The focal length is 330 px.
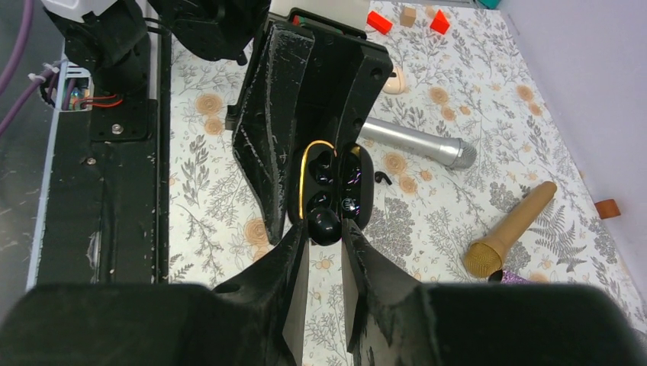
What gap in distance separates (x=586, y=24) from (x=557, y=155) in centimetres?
24.0

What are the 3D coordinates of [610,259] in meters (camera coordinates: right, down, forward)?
(0.474, 0.122, 0.545)

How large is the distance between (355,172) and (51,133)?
0.46 meters

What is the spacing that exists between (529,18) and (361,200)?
759 mm

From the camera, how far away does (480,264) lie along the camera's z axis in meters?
0.46

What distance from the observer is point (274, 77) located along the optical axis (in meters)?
0.18

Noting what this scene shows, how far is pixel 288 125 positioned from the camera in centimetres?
18.9

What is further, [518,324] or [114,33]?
[114,33]

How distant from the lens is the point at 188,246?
0.42 meters

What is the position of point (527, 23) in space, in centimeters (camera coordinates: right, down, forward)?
(43.3, -35.3, 70.3)

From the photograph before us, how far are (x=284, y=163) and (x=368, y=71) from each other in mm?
72

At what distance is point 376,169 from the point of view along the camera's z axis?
0.52 metres

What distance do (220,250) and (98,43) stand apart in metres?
0.28

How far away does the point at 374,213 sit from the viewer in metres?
0.49

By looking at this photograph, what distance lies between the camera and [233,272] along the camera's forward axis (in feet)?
1.36

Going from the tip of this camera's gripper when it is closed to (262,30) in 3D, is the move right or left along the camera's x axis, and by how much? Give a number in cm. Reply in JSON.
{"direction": "left", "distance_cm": 3.6}

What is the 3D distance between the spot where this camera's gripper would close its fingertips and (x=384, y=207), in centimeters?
35.7

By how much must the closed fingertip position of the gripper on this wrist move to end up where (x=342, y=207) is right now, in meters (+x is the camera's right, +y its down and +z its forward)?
(0.010, -0.006, 0.037)

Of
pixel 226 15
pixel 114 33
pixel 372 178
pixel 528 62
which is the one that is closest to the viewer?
pixel 372 178

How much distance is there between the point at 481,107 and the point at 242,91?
538 mm

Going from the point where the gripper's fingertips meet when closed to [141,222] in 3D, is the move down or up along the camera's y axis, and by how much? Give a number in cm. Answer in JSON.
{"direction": "down", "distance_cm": 2.7}

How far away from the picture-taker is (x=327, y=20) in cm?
19.0

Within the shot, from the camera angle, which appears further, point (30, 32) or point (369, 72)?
point (30, 32)

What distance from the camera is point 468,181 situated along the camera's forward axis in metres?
0.55

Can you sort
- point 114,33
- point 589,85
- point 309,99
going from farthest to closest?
point 589,85
point 114,33
point 309,99

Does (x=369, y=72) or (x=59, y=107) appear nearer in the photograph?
(x=369, y=72)

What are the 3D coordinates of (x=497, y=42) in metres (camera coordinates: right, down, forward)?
(0.370, -0.313, 0.709)
